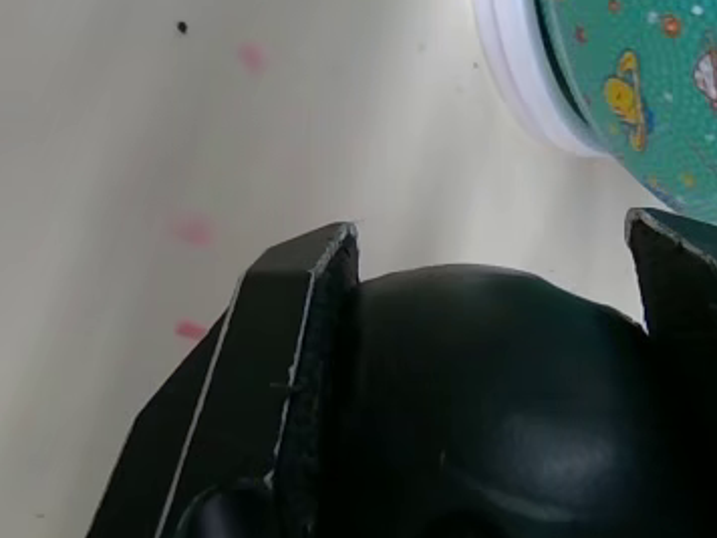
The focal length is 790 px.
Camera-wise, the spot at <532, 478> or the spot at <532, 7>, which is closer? the spot at <532, 478>
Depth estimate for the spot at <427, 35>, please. 166 mm
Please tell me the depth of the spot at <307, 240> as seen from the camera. 85 mm
